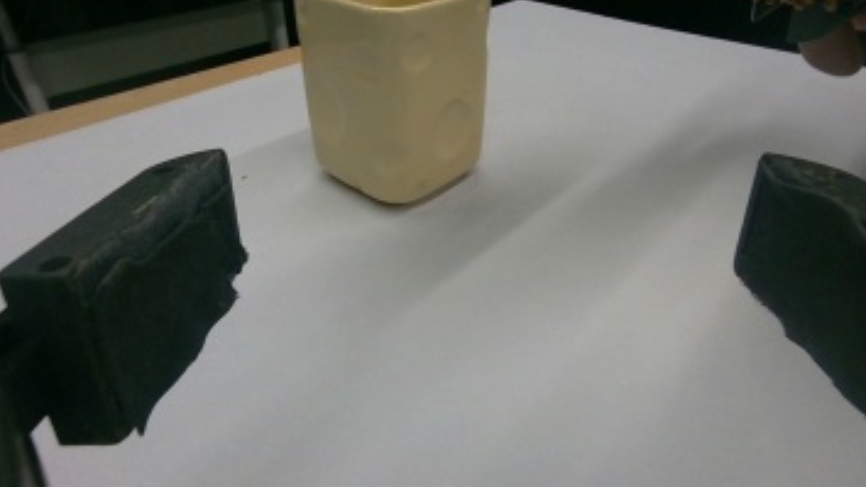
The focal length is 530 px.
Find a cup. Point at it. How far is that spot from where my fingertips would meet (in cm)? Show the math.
Where the fingertips would meet: at (497, 203), depth ~ 11.2 cm
Cup: at (390, 20), depth ~ 23.4 cm
Ahead = object depth - fingertip depth = 23.4 - 11.2 = 12.2 cm
Right of the fingertips ~ -3.6 cm
Down from the fingertips ~ -7.8 cm
Distance = sqrt(ahead**2 + right**2 + down**2) = sqrt(12.2**2 + (-3.6)**2 + (-7.8)**2) = 14.9 cm
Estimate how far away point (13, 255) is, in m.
0.255
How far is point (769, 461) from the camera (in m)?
0.178
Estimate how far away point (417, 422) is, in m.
0.186
